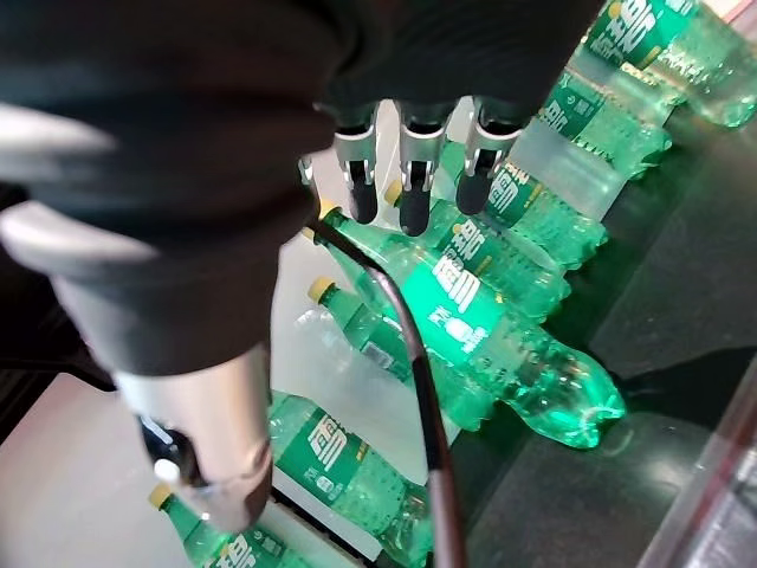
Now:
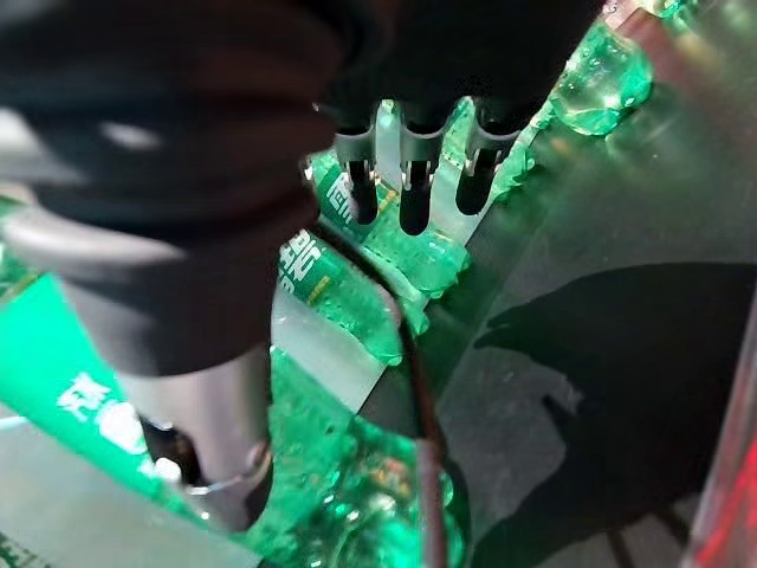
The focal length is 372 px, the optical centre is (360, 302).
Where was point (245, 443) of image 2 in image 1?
on the gripper
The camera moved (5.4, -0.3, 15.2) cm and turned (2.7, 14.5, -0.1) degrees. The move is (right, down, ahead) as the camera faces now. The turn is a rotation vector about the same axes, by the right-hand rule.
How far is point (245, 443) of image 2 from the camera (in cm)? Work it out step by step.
In image 1: it moves with the camera, so can't triangulate
Depth by eye: about 8.0 cm
